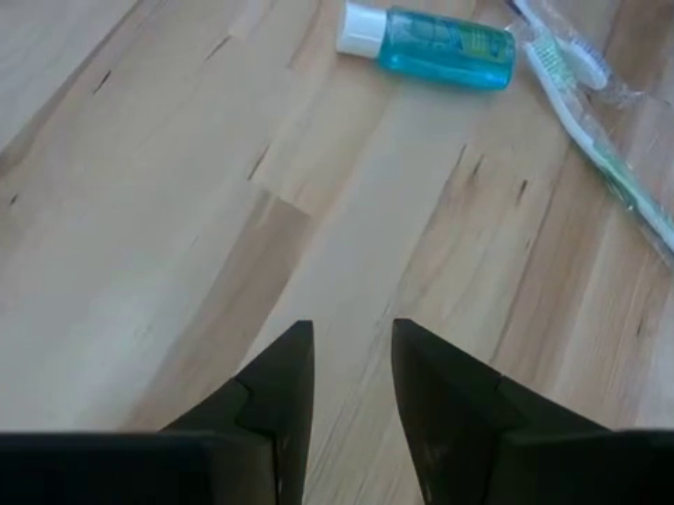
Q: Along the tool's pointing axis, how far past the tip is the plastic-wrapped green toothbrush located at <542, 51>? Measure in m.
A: 0.174 metres
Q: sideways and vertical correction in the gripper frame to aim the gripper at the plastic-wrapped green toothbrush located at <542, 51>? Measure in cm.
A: 11.3 centimetres right, then 7.7 centimetres up
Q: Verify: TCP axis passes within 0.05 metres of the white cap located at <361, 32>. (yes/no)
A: no
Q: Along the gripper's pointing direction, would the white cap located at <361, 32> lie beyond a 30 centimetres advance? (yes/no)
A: no
